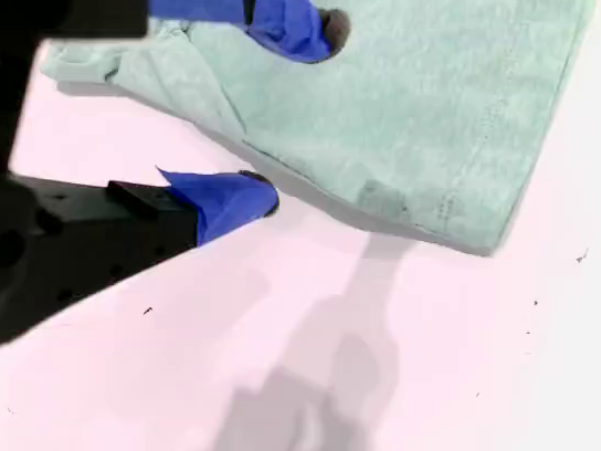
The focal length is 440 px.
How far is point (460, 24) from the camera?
0.12 m

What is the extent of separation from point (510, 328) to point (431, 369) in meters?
0.02

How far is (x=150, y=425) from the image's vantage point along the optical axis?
0.502ft

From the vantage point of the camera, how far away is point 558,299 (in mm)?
109

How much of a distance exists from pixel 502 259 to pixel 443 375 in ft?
0.12

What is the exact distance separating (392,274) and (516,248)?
0.04 m

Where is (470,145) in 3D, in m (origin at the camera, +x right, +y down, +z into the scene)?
(0.047, -0.022, 0.120)

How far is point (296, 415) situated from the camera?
0.13m

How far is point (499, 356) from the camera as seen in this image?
112mm

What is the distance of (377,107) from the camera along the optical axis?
13.2 cm

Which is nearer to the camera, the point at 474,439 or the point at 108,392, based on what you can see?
the point at 474,439

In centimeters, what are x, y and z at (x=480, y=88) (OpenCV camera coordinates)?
(5.0, -3.8, 12.1)

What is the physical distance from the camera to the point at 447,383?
11.6cm

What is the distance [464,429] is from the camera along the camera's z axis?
0.11 metres

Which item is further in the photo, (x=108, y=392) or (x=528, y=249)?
(x=108, y=392)

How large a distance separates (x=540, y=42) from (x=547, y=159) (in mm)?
32

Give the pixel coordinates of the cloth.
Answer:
(443, 103)
